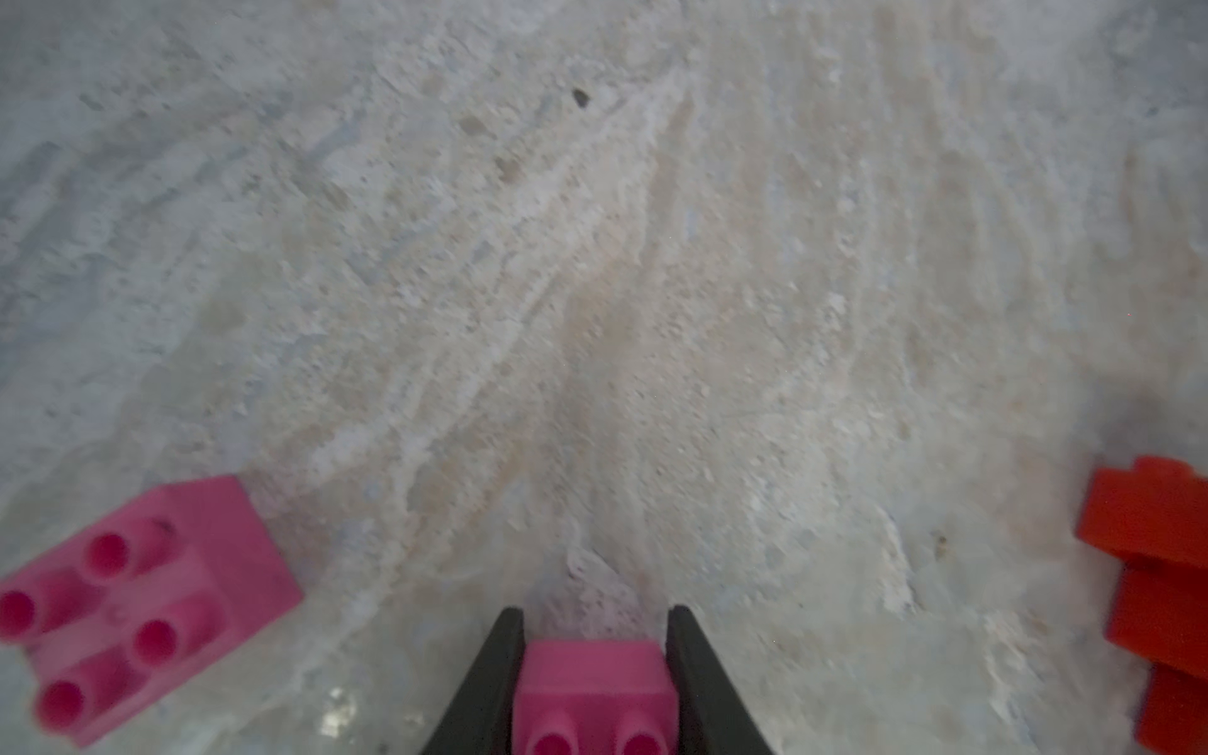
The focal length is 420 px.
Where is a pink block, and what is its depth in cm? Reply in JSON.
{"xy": [564, 703], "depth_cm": 7.1}
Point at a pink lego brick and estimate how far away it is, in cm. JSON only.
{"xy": [157, 591], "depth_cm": 7.7}
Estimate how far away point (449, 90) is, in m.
0.106
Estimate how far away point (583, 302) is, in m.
0.105
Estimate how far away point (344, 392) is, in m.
0.100
